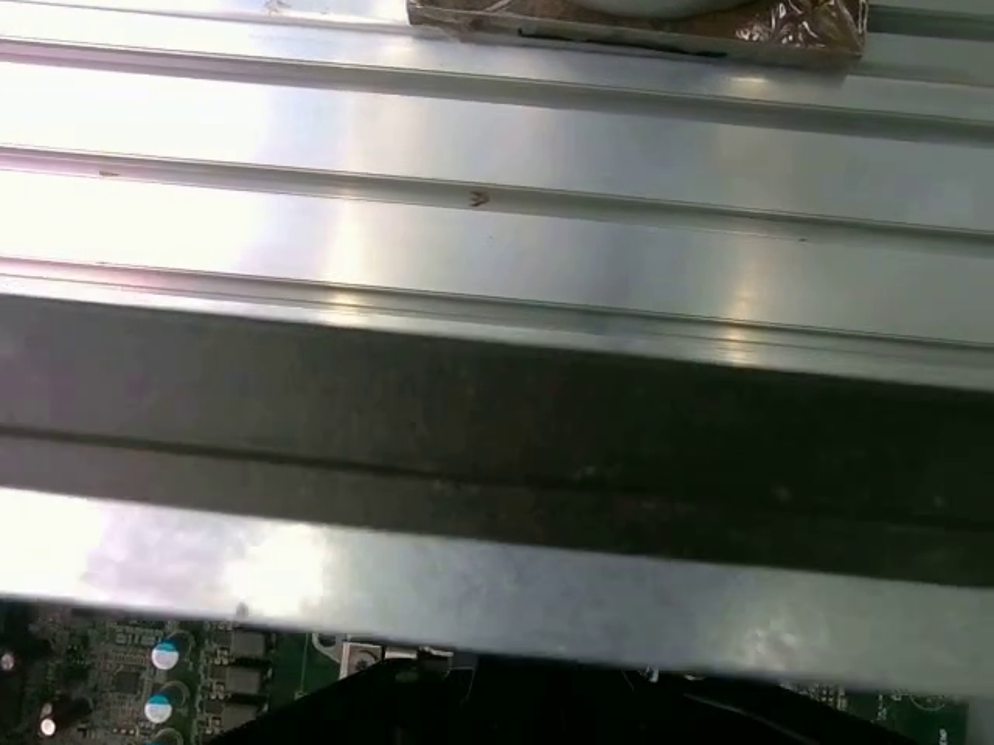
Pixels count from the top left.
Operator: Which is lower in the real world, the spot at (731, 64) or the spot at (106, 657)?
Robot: The spot at (731, 64)
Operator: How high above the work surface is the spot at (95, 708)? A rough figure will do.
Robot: 29 millimeters
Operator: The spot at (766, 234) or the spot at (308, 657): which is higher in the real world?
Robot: The spot at (308, 657)
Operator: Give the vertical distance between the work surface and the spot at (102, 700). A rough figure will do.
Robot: 29 millimeters
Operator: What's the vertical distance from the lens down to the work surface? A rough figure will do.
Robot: 214 millimeters
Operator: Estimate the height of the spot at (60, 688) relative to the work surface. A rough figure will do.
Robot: 29 millimeters
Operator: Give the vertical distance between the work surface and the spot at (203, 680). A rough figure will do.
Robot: 28 millimeters
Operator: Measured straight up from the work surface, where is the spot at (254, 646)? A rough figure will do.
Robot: 33 millimeters
